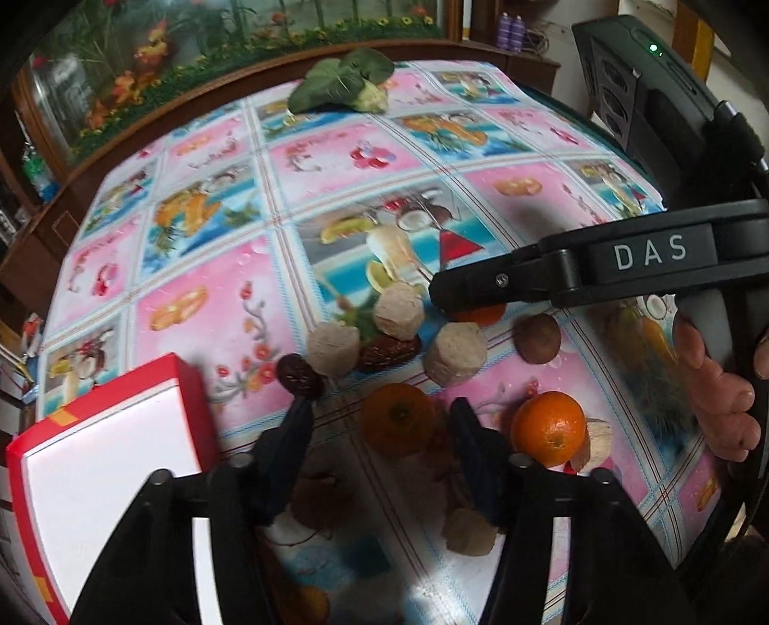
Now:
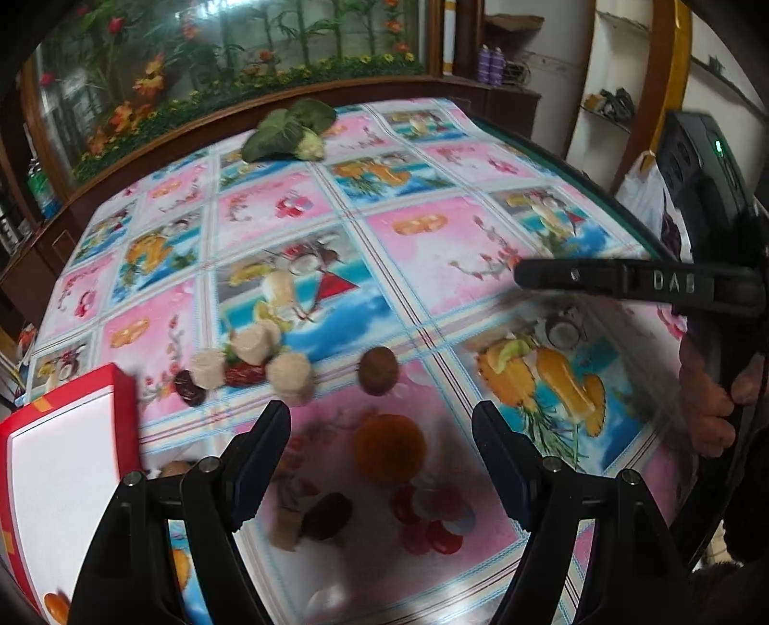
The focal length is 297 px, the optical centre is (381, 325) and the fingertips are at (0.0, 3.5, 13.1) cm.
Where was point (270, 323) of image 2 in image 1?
[408, 287]
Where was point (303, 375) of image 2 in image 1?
[482, 350]
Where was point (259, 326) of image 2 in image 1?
[401, 292]
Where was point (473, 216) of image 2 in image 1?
[560, 183]
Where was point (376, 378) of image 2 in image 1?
[544, 347]
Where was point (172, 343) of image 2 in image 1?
[250, 318]
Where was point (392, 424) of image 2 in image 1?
[553, 395]
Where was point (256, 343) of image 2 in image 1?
[414, 313]
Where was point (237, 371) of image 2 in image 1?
[376, 350]
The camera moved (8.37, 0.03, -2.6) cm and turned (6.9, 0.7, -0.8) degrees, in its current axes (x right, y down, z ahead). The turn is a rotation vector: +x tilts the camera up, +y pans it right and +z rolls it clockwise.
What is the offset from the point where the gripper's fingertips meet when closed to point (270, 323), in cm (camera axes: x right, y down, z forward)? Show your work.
Same point in image 1: (408, 287)
Lens distortion: small
Without the rotation = (408, 287) rotated by (-6.9, -0.7, 0.8) degrees = (404, 323)
Disparity in x = 404 - 270 = 134 px
Pixels from centre = 404 - 381 = 23 px
Depth = (focal length * move right - pixels from centre * move ahead) / disparity = (297 * 8.37 - 23 * (-2.6)) / 134 = (2485.89 - (-59.8)) / 134 = 2545.69 / 134 = 19.0 cm
Right of the camera ~ -7.4 cm
Down from the camera ~ -0.1 cm
Offset = (right, down, depth) - fingertips = (-7.4, -0.1, 19.0) - (0.0, 3.5, 13.1) = (-7.4, -3.6, 5.9) cm
Between the fingers? no
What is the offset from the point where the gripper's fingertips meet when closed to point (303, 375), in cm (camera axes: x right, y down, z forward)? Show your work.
Same point in image 1: (482, 350)
Lens distortion: small
Without the rotation = (482, 350) rotated by (-6.9, -0.7, 0.8) degrees = (479, 388)
Disparity in x = 479 - 303 = 176 px
Pixels from centre = 479 - 381 = 98 px
Depth = (focal length * move right - pixels from centre * move ahead) / disparity = (297 * 8.37 - 98 * (-2.6)) / 176 = (2485.89 - (-254.8)) / 176 = 2740.69 / 176 = 15.6 cm
Right of the camera ~ -4.3 cm
Down from the camera ~ 2.7 cm
Offset = (right, down, depth) - fingertips = (-4.3, 2.7, 15.6) - (0.0, 3.5, 13.1) = (-4.3, -0.8, 2.5) cm
Between the fingers? no
